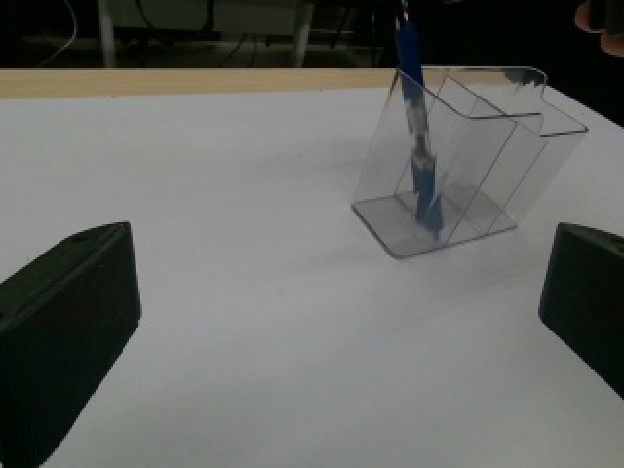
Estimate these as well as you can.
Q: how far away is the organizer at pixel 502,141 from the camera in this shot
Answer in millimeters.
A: About 230 millimeters from the camera.
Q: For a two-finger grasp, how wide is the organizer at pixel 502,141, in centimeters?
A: About 13.1 centimeters across.
